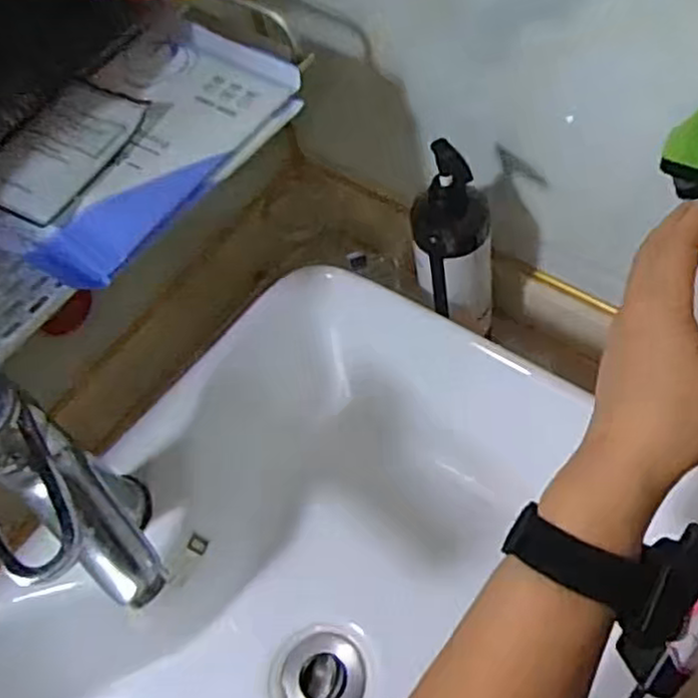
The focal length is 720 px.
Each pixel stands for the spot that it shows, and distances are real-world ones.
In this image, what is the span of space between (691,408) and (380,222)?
405 millimetres

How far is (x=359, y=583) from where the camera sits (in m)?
0.56

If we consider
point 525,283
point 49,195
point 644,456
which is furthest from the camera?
point 525,283

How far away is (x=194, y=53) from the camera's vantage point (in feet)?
1.59

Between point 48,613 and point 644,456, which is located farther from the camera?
point 48,613

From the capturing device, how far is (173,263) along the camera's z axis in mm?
642

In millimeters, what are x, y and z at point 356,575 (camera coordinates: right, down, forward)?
(6, 182, 566)

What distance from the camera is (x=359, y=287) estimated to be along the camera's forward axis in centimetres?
53.0

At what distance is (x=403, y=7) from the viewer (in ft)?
1.61

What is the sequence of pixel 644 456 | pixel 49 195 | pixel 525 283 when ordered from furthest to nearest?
pixel 525 283
pixel 49 195
pixel 644 456

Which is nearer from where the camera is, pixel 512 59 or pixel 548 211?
pixel 512 59

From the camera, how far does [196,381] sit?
50.0 cm

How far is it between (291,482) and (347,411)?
7.3cm

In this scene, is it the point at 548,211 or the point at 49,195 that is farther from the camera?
the point at 548,211

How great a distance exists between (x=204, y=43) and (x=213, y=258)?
221mm

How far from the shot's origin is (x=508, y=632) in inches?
11.17

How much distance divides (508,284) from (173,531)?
335mm

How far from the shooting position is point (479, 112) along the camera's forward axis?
1.662 feet

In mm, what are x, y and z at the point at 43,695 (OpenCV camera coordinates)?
(-198, 225, 457)

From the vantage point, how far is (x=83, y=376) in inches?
23.10

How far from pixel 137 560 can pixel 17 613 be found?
0.13m

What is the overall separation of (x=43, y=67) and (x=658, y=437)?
0.41 m

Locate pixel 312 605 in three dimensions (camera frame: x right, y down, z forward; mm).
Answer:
(-29, 201, 551)
